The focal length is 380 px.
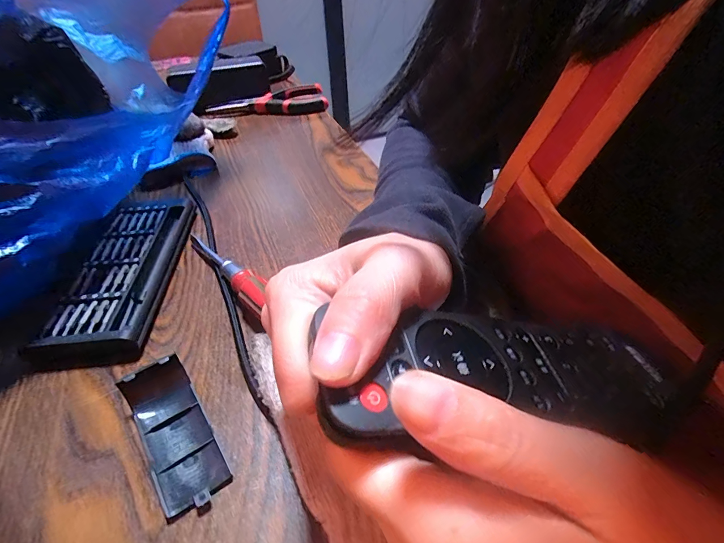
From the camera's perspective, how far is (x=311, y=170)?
0.391 metres

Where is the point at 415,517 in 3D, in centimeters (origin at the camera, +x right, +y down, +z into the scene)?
(1.2, 5.7, 8.8)

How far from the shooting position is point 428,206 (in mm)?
179

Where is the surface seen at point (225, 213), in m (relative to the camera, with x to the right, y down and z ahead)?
(-0.120, -0.051, 0.335)

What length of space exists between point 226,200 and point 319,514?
27.6 cm

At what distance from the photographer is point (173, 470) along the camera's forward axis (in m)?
0.176

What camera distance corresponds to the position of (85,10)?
0.336 metres

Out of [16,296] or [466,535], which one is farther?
[16,296]

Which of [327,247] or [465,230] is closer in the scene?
[465,230]

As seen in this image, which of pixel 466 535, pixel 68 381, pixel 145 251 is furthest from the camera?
pixel 145 251

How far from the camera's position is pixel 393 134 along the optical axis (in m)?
0.308

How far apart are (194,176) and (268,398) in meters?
0.278

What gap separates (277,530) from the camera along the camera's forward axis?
15.9 cm

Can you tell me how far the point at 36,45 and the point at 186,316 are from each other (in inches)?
8.86

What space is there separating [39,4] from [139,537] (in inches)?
15.49

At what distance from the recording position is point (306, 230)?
321 millimetres

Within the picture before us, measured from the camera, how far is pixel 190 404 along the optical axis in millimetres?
197

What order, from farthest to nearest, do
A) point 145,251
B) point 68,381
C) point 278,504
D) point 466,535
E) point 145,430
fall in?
1. point 145,251
2. point 68,381
3. point 145,430
4. point 278,504
5. point 466,535

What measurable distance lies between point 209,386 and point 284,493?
2.88 inches

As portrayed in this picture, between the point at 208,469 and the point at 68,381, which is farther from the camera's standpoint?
the point at 68,381

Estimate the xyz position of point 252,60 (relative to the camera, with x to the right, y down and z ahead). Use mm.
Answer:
(-146, -281, 509)

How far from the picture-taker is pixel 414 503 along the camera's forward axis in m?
0.090

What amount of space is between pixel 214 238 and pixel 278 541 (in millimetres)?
222
